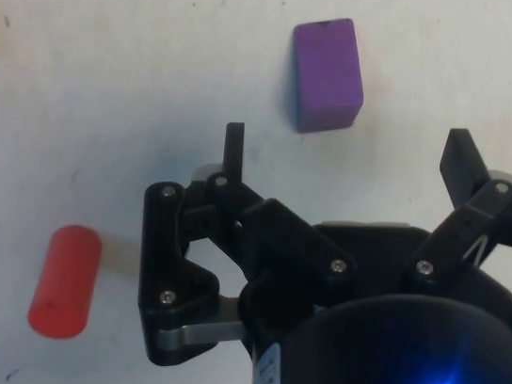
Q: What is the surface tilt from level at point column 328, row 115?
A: 46 degrees
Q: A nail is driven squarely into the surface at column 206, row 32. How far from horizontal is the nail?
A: 90 degrees
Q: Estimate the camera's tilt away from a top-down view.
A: 34 degrees
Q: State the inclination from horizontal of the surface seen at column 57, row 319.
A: 2 degrees
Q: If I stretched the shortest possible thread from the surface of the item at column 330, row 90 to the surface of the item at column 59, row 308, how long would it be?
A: 13.2 centimeters
